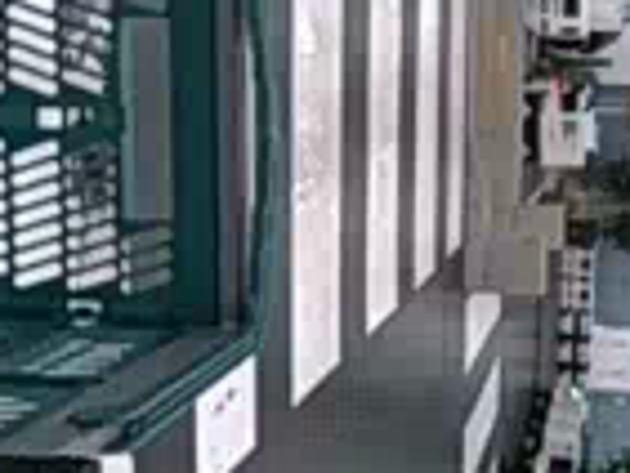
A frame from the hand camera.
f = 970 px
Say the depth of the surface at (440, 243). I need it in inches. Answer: 222.5 inches
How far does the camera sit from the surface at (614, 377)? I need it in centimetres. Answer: 1375.6 centimetres
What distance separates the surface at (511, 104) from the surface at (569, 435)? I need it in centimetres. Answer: 528.7 centimetres
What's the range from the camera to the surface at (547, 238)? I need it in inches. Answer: 296.0 inches
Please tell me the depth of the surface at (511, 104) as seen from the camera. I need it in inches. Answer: 283.0 inches
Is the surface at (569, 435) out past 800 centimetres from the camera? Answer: yes
